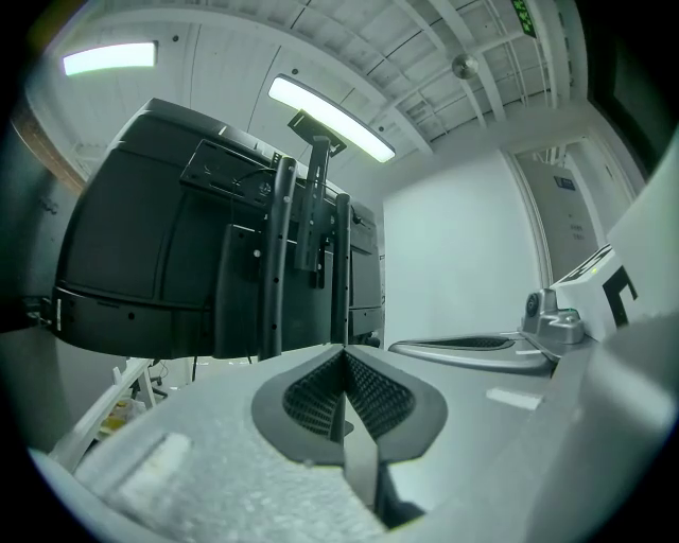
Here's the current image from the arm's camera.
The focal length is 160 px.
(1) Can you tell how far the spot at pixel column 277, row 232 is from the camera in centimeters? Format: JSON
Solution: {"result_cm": 31.6}
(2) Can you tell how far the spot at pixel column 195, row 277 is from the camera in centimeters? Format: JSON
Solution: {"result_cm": 27.0}
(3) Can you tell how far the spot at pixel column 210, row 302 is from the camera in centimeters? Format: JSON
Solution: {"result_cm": 28.4}
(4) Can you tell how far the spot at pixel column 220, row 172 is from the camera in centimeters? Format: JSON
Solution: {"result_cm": 26.5}
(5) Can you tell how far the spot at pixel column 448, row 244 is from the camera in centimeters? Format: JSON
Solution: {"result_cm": 123.9}
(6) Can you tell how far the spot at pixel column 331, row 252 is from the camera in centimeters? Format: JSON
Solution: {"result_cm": 54.8}
